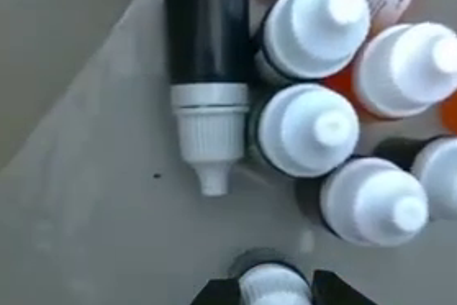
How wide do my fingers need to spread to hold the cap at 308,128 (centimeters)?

1.8 cm.

